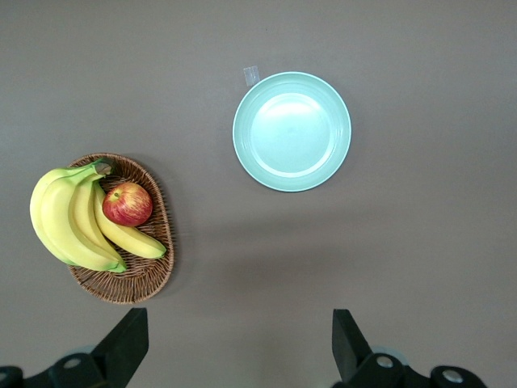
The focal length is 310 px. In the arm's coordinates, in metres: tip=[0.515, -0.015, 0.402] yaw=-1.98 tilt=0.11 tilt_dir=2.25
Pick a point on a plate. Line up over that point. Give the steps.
Plate: at (292, 121)
Where the gripper would land: (266, 189)
Error right in the image ≈ 0.045 m
Error up in the image ≈ 0.119 m
Image right, in the arm's axes = (cos(yaw), sin(yaw)) = (cos(-1.98), sin(-1.98)) = (-0.398, -0.917)
Image up, in the arm's axes = (-sin(yaw), cos(yaw)) = (0.917, -0.398)
Move = error right · image right + error up · image up = 0.045 · (-0.398, -0.917) + 0.119 · (0.917, -0.398) = (0.091, -0.089) m
Target = tip + move = (0.515, -0.015) + (0.091, -0.089) = (0.606, -0.104) m
Distance to move = √(0.091² + (-0.089)²) = 0.127 m
Lined up before moving (within 0.02 m)? 0.127 ≥ 0.02, so no
